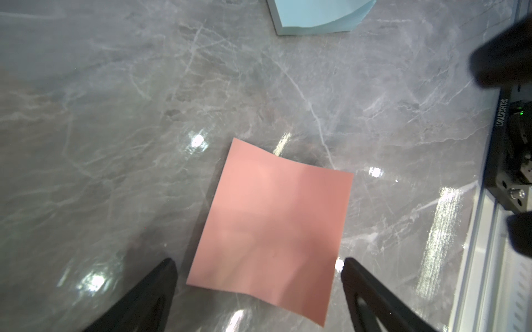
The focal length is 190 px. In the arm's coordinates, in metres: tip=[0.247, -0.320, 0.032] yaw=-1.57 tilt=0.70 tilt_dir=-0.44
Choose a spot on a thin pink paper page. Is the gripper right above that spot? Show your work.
Thin pink paper page: pixel (266, 254)
Spot straight below the gripper: (252, 259)
Offset right in the image ≈ 0.008 m
Offset up in the image ≈ 0.002 m
Image right, in the arm's axes = (cos(yaw), sin(yaw)) = (cos(-1.57), sin(-1.57)) = (0.001, -1.000)
Image up, in the arm's axes = (-sin(yaw), cos(yaw)) = (1.000, 0.001)
Move = offset right × image right + offset up × image up = 0.008 × (0.001, -1.000) + 0.002 × (1.000, 0.001) = (0.002, -0.008) m
Goal = tip + move = (0.247, -0.320) + (0.002, -0.008) = (0.249, -0.328) m
Distance to move = √(0.002² + (-0.008)²) = 0.008 m
Lined up (within 0.02 m)? 0.008 < 0.02, so yes
